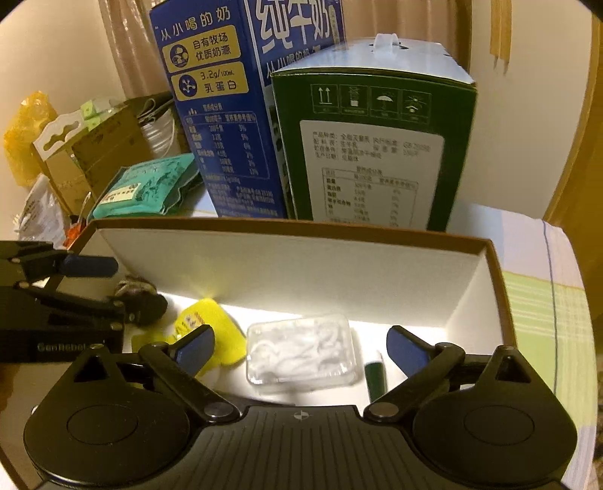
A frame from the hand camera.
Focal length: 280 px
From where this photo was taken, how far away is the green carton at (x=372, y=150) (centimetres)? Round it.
About 16 cm from the camera.
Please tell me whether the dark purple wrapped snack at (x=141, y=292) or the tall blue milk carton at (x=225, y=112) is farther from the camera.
My answer is the dark purple wrapped snack.
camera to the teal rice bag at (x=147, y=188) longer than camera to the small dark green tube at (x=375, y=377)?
Yes.
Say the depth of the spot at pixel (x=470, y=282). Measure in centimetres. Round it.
It's roughly 17 cm from the lens.
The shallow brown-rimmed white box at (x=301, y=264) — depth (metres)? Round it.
Approximately 0.19 m.
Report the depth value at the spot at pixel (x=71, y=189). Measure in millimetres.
I'd estimate 797 mm.
